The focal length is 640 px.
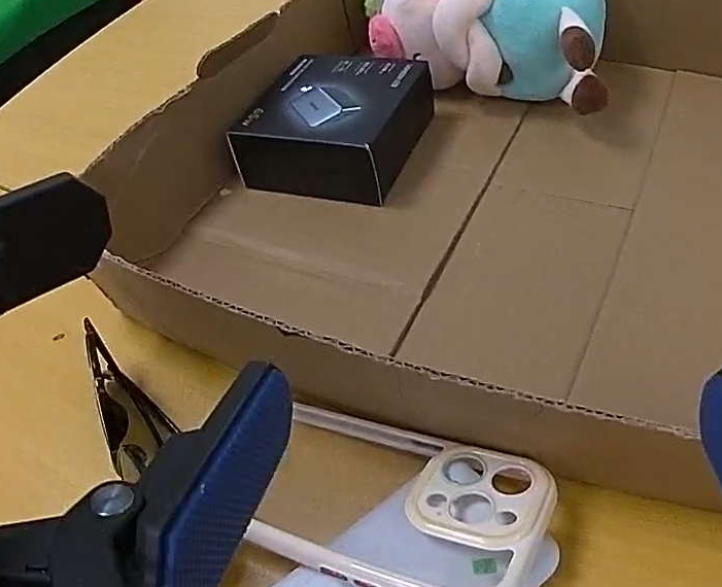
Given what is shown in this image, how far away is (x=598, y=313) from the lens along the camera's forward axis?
0.967 feet

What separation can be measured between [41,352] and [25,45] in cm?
87.5

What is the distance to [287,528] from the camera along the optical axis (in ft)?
0.87

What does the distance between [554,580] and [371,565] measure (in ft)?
0.24

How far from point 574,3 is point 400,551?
32.9 cm

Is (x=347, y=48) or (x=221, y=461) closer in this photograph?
(x=221, y=461)

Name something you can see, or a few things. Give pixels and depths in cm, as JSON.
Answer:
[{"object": "cream phone case", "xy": [479, 524], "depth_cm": 21.8}]

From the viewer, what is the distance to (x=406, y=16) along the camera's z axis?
15.51 inches

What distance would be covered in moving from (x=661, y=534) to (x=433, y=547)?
0.307ft

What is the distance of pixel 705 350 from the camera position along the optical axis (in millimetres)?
267

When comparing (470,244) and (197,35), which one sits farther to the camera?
(197,35)

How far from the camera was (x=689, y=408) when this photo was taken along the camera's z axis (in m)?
0.25

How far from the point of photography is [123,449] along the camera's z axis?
0.912ft

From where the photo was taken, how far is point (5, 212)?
9.4cm

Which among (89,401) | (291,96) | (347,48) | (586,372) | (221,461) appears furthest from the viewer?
(347,48)

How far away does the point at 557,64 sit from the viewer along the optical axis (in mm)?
376

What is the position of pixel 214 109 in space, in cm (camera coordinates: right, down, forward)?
(-9.8, -11.5, 39.2)

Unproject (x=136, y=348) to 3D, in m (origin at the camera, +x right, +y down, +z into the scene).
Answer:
(-0.132, 0.035, 0.354)
